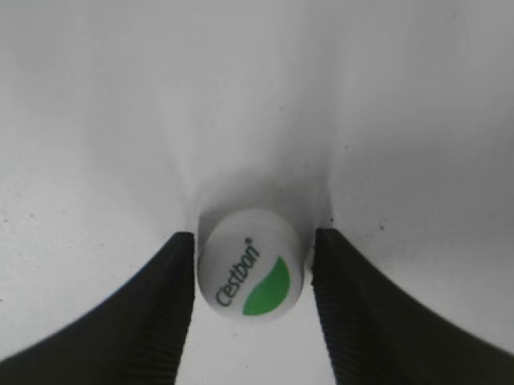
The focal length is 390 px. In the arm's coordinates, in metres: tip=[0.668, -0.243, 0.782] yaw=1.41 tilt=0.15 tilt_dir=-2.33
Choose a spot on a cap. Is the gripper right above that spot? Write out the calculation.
Cap: at (250, 275)
Going straight down, the gripper lands at: (255, 260)
Error right in the image ≈ 0.000 m
Error up in the image ≈ 0.004 m
Image right, in the arm's axes = (cos(yaw), sin(yaw)) = (cos(1.41), sin(1.41)) = (0.160, 0.987)
Image up, in the arm's axes = (-sin(yaw), cos(yaw)) = (-0.987, 0.160)
Move = error right × image right + error up × image up = 0.000 × (0.160, 0.987) + 0.004 × (-0.987, 0.160) = (-0.004, 0.001) m
Goal = tip + move = (0.668, -0.243) + (-0.004, 0.001) = (0.664, -0.242) m
Length of the move = √((-0.004)² + 0.001²) = 0.004 m
Lined up (within 0.02 m)? 0.004 < 0.02, so yes
